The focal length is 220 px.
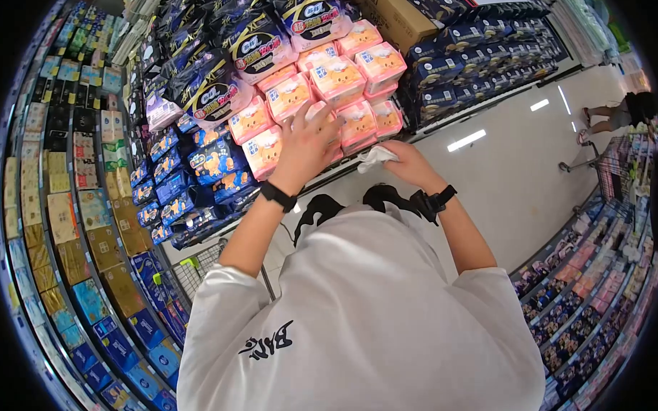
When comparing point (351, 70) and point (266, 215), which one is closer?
point (266, 215)

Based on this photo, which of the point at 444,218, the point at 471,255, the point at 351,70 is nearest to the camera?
the point at 471,255

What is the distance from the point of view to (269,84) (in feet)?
1.485

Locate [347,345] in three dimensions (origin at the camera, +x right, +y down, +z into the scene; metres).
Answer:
(0.017, 0.132, 0.179)

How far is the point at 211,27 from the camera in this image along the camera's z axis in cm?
32.3

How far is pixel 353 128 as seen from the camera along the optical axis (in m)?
0.527

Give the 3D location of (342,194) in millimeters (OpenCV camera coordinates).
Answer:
(89, -74, 1478)

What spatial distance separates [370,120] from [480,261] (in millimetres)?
416

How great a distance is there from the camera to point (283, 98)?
448 mm

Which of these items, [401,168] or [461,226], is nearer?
[461,226]

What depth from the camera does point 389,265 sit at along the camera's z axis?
29.0 cm

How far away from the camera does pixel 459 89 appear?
1.827 ft

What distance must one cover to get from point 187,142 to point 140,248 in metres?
1.877

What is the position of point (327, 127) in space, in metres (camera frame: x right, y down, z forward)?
(-0.003, -0.144, 0.389)

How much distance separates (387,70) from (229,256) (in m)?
0.503

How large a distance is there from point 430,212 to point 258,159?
0.395 metres

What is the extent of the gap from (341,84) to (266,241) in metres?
0.360

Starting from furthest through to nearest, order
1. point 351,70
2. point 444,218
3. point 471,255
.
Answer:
point 351,70, point 444,218, point 471,255

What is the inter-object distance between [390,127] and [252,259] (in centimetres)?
50.7

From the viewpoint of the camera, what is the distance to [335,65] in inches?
16.72

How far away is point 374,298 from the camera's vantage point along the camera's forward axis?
0.236 metres

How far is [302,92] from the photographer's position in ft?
1.450

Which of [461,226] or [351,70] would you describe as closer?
[461,226]
